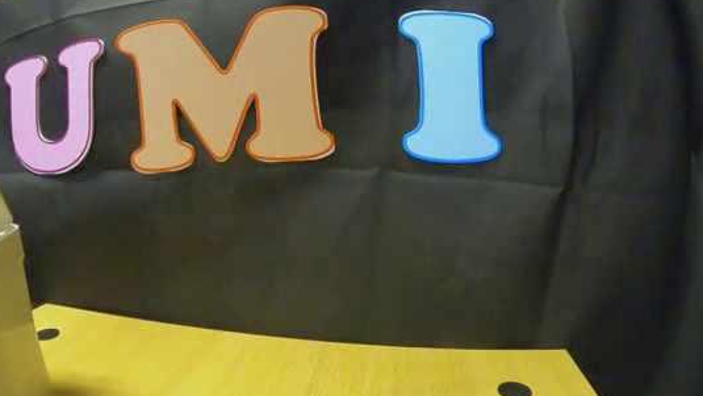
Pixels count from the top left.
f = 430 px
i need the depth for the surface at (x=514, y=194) 0.615 metres
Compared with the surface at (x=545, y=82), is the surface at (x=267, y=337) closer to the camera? No
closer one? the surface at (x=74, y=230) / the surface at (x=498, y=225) The surface at (x=498, y=225)
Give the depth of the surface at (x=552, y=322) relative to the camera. 0.630 metres
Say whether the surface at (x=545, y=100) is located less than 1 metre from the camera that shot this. Yes
